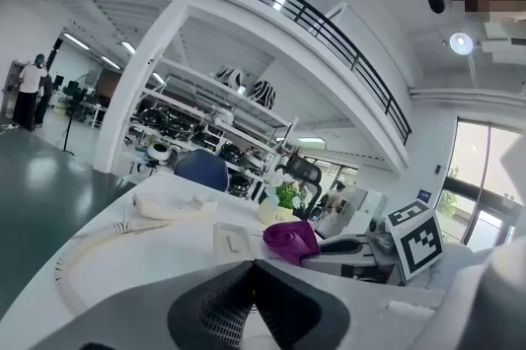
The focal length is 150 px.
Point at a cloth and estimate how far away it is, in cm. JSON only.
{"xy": [290, 240], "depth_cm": 20.7}
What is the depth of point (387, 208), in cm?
288.0
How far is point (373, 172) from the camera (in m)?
3.48
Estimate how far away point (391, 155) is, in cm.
245.3
